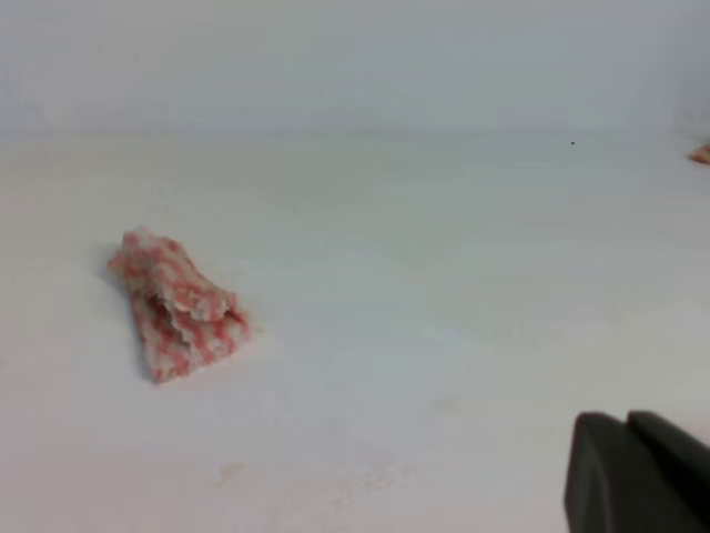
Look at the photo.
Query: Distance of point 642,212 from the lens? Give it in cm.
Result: From where the picture was taken, point 642,212 is about 55.7 cm away.
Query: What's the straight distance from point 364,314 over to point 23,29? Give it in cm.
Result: The distance of point 364,314 from point 23,29 is about 36.4 cm.
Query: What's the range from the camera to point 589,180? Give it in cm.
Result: Seen from the camera, point 589,180 lies at a depth of 59.5 cm.
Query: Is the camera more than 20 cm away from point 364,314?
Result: Yes.
